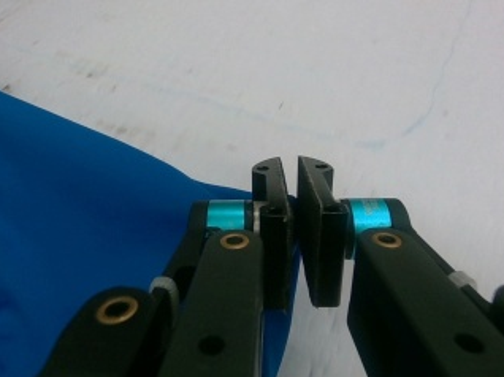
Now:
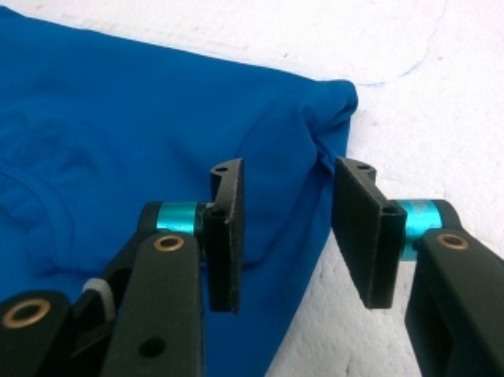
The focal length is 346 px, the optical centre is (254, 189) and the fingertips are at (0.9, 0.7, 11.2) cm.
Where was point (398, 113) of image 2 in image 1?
[398, 180]
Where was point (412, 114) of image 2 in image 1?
[413, 183]
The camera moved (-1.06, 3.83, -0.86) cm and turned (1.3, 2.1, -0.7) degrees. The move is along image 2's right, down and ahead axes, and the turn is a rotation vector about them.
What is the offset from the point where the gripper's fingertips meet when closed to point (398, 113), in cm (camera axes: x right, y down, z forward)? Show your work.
Same point in image 1: (398, 180)
Lens distortion: small
With the camera's turn undone = (398, 180) rotated by (-1.3, -2.1, 0.7) degrees = (383, 190)
Disparity in y = 190 - 113 = 77 px
Pixels from centre = 190 - 189 = 1 px
Depth = (focal length * move down - pixels from centre * move ahead) / disparity = (346 * 3.83 - 1 * (-0.86)) / 77 = (1325.18 - (-0.86)) / 77 = 1326.04 / 77 = 17.2 cm
Right of the camera = (x - centre x) * depth / focal length = (398 - 254) * 17.2 / 346 = 7.2 cm
Down from the camera = (y - centre y) * depth / focal length = (113 - 189) * 17.2 / 346 = -3.8 cm
Offset = (right, down, depth) - fingertips = (7.2, -3.8, 17.2) - (0.9, 0.7, 11.2) = (6.3, -4.5, 6.0) cm
Between the fingers? no
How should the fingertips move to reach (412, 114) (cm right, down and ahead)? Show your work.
Same point in image 1: (413, 183)
Lens distortion: small
With the camera's turn undone = (413, 183) rotated by (-1.3, -2.1, 0.7) degrees = (398, 193)
Disparity in y = 193 - 114 = 79 px
Pixels from centre = 193 - 189 = 4 px
Depth = (focal length * move down - pixels from centre * move ahead) / disparity = (346 * 3.83 - 4 * (-0.86)) / 79 = (1325.18 - (-3.44)) / 79 = 1328.62 / 79 = 16.8 cm
Right of the camera = (x - centre x) * depth / focal length = (412 - 254) * 16.8 / 346 = 7.7 cm
Down from the camera = (y - centre y) * depth / focal length = (114 - 189) * 16.8 / 346 = -3.6 cm
Offset = (right, down, depth) - fingertips = (7.7, -3.6, 16.8) - (0.9, 0.7, 11.2) = (6.8, -4.3, 5.6) cm
Between the fingers? no
